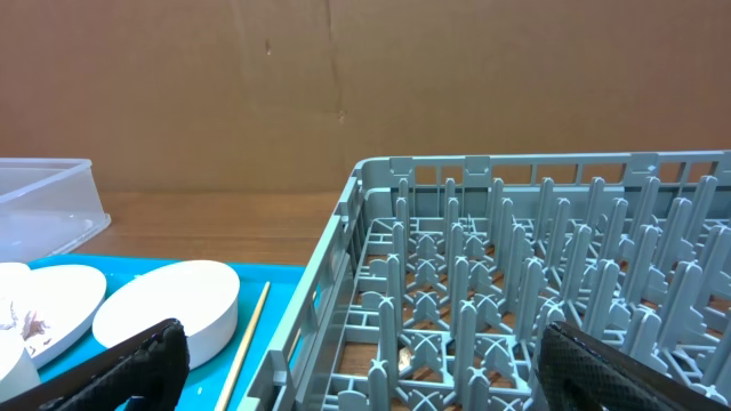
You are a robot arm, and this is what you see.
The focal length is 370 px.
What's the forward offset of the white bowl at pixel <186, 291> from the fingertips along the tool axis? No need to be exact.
roughly 9 inches
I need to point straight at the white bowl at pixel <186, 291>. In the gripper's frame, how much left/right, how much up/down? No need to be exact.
left 7 inches, down 6 inches
